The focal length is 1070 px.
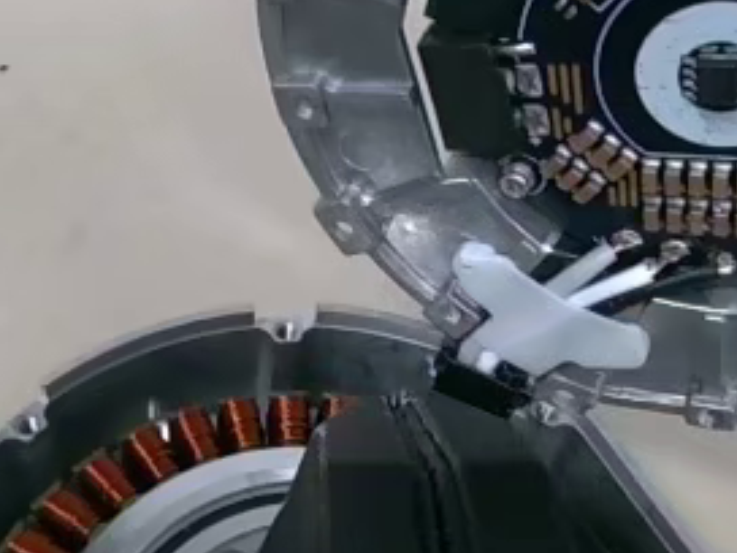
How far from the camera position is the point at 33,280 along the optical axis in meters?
0.171

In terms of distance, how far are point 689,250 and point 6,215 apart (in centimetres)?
11.2

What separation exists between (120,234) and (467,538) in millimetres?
121

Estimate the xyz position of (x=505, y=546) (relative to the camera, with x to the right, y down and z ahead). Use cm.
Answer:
(0.9, 1.7, 7.0)

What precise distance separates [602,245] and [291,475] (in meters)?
0.044

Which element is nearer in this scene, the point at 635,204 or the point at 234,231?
the point at 635,204

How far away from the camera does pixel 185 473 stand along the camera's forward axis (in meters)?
0.127

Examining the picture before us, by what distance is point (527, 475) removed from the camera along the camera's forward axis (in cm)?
7.7

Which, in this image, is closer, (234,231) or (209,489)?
(209,489)

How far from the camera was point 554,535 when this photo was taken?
72 millimetres

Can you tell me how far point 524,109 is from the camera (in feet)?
0.382

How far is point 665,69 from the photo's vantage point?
4.25 inches

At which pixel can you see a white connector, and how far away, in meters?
[548,326], 0.127 meters

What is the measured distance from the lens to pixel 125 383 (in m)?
0.131

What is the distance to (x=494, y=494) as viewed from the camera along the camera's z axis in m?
0.074

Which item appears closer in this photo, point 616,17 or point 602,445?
point 616,17

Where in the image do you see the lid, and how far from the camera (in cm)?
[719,66], 10.4 cm

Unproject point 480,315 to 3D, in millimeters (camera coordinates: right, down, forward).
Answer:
(13, 5, 130)
